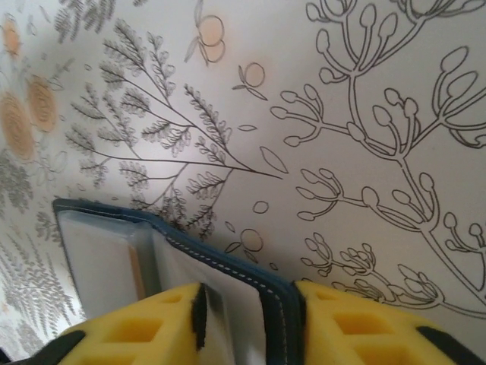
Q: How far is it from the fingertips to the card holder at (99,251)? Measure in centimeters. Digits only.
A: 8.3
